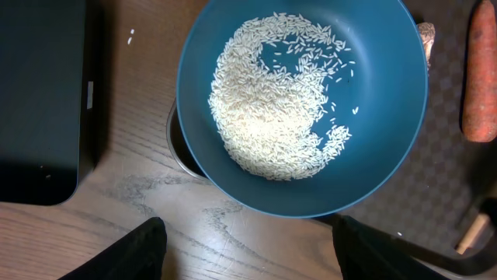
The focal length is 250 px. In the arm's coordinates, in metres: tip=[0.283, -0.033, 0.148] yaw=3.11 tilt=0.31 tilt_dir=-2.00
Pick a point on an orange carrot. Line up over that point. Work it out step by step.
Orange carrot: at (480, 98)
Where the gripper would land: (231, 149)
Gap right in the picture ≈ 0.236 m
Gap up in the picture ≈ 0.049 m
Picture right, in the arm's axes = (cos(yaw), sin(yaw)) = (cos(3.11), sin(3.11)) = (-1.000, 0.032)
Picture up, in the arm's axes = (-sin(yaw), cos(yaw)) = (-0.032, -1.000)
Move = gap right · picture right + gap up · picture up = 0.236 · (-1.000, 0.032) + 0.049 · (-0.032, -1.000) = (-0.238, -0.041) m
Target = tip + move = (0.283, -0.033) + (-0.238, -0.041) = (0.045, -0.074) m
Length of the move = √((-0.238)² + (-0.041)²) = 0.242 m
Lined up to begin with (within 0.02 m)? 0.242 ≥ 0.02, so no
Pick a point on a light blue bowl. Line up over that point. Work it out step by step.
Light blue bowl: at (385, 89)
Where the gripper would land: (231, 149)
Gap right in the picture ≈ 0.140 m
Gap up in the picture ≈ 0.057 m
Picture right, in the arm's axes = (cos(yaw), sin(yaw)) = (cos(3.11), sin(3.11)) = (-1.000, 0.032)
Picture up, in the arm's axes = (-sin(yaw), cos(yaw)) = (-0.032, -1.000)
Move = gap right · picture right + gap up · picture up = 0.140 · (-1.000, 0.032) + 0.057 · (-0.032, -1.000) = (-0.142, -0.053) m
Target = tip + move = (0.283, -0.033) + (-0.142, -0.053) = (0.141, -0.086) m
Length of the move = √((-0.142)² + (-0.053)²) = 0.152 m
Lined up to begin with (within 0.02 m)? 0.152 ≥ 0.02, so no
